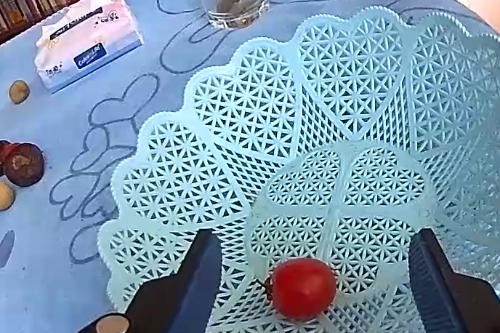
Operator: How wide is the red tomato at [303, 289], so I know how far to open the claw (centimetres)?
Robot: 3.0
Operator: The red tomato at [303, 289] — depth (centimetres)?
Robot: 17.9
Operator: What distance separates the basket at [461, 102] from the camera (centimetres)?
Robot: 22.6
